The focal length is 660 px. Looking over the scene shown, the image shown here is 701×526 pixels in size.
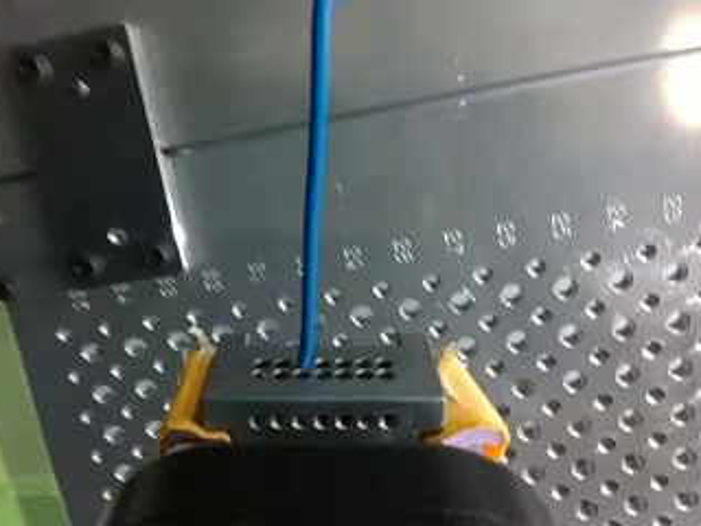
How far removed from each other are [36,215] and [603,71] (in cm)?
22.8

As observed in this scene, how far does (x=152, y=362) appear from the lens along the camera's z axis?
0.926ft

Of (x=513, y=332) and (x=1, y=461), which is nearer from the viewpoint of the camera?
(x=513, y=332)

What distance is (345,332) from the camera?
27.3cm

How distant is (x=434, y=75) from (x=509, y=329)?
103 millimetres

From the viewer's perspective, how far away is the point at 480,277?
26.7 centimetres

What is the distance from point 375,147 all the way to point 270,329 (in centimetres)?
8.7

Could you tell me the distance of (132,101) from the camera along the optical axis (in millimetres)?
253

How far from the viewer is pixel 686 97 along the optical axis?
244 mm

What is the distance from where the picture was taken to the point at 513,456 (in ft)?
0.930

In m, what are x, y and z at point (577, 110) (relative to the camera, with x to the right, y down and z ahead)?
(0.082, -0.055, 0.247)

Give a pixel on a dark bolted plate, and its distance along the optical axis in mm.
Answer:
(101, 165), 260 mm

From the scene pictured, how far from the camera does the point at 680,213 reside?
0.254 m

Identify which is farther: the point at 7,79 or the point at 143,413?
the point at 143,413

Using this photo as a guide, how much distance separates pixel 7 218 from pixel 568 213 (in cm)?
22.7

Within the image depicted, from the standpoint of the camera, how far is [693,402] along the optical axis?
27.1 centimetres

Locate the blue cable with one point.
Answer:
[316,176]

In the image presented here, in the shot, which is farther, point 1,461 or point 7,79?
point 1,461

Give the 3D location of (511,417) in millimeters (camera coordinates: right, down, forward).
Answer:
(67, 64, 277)
